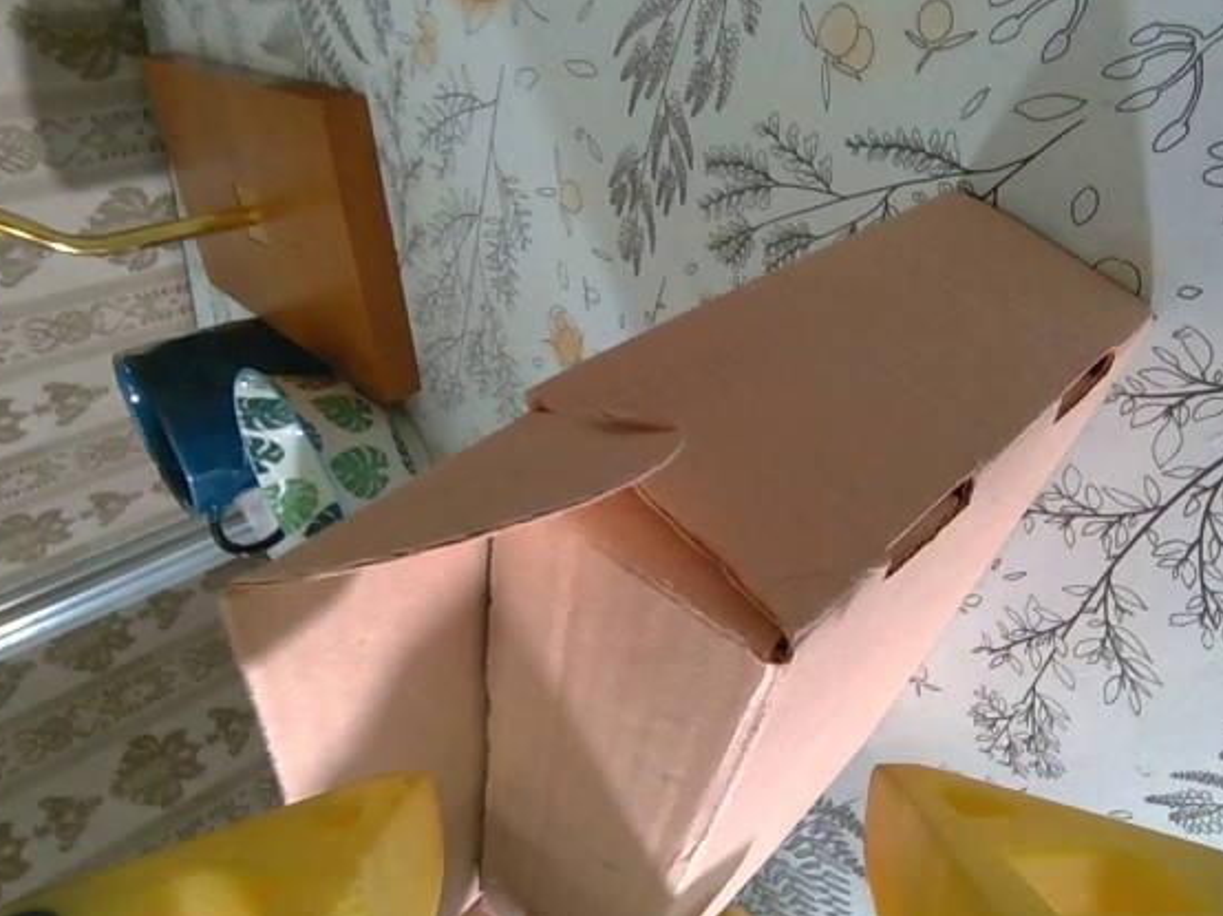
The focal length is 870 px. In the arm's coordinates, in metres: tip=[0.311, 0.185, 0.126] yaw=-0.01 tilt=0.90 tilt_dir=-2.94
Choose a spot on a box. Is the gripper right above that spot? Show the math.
Box: at (634, 621)
Going straight down, the gripper lands at: (731, 759)
Error right in the image ~ -0.012 m
Error up in the image ~ 0.015 m
Image right, in the arm's axes = (cos(yaw), sin(yaw)) = (cos(-0.01), sin(-0.01)) = (1.000, -0.010)
Image up, in the arm's axes = (-sin(yaw), cos(yaw)) = (0.010, 1.000)
Move = error right * image right + error up * image up = -0.012 * (1.000, -0.010) + 0.015 * (0.010, 1.000) = (-0.012, 0.015) m
Goal = tip + move = (0.311, 0.185) + (-0.012, 0.015) = (0.299, 0.200) m
Length of the move = sqrt((-0.012)**2 + 0.015**2) = 0.019 m
Lined up (within 0.02 m)? 0.019 < 0.02, so yes
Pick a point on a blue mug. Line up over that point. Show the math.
Blue mug: at (175, 382)
Going straight down, the gripper lands at: (731, 759)
Error right in the image ~ -0.379 m
Error up in the image ~ -0.105 m (measured in the arm's xy plane; from this camera angle, the point appears above the landing spot)
Image right, in the arm's axes = (cos(yaw), sin(yaw)) = (cos(-0.01), sin(-0.01)) = (1.000, -0.010)
Image up, in the arm's axes = (-sin(yaw), cos(yaw)) = (0.010, 1.000)
Move = error right * image right + error up * image up = -0.379 * (1.000, -0.010) + (-0.105) * (0.010, 1.000) = (-0.380, -0.101) m
Goal = tip + move = (0.311, 0.185) + (-0.380, -0.101) = (-0.069, 0.084) m
Length of the move = sqrt((-0.380)**2 + (-0.101)**2) = 0.393 m
Lined up to begin with (within 0.02 m)? 0.393 >= 0.02, so no
